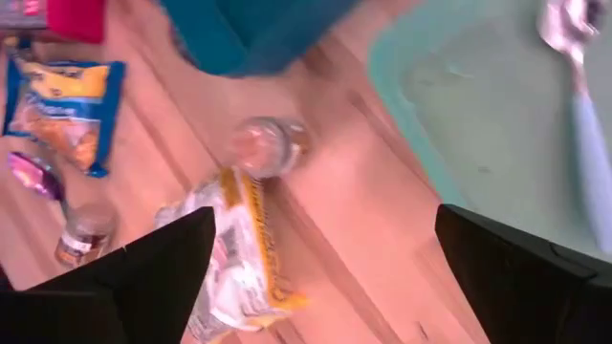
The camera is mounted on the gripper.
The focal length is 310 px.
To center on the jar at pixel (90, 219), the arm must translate left.
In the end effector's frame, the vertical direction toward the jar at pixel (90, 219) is down.
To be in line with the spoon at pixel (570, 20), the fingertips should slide 5.2 inches to the right.
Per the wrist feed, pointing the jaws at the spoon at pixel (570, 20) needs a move up.
